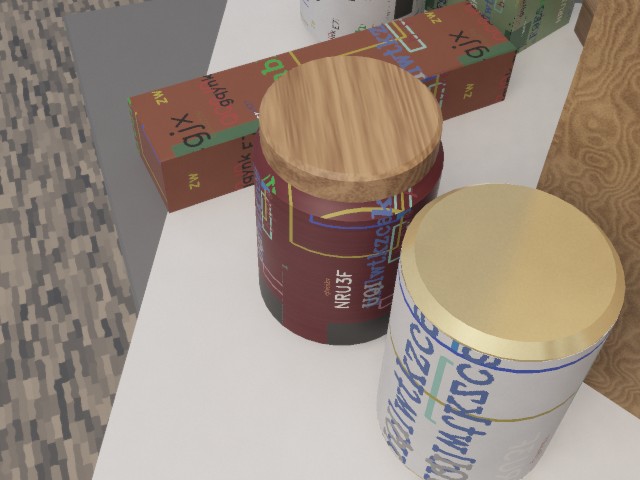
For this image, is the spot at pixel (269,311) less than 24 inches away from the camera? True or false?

true

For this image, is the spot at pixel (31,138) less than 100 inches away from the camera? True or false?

true

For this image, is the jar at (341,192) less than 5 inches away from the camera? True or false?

false

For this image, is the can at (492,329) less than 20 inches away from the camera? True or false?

true

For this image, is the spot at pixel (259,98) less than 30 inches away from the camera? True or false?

true

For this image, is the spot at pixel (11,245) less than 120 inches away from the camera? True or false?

true

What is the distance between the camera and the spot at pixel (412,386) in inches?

12

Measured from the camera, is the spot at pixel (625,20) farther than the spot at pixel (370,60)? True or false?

false

